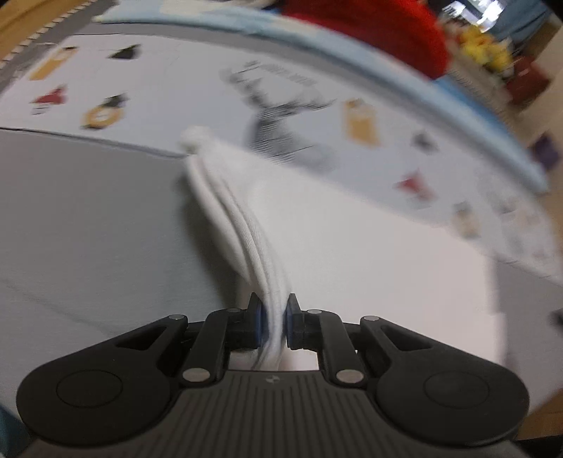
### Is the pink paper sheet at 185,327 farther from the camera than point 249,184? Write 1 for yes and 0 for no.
No pink paper sheet in view.

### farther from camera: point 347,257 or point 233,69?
Point 233,69.

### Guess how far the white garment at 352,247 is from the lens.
Around 300 millimeters.

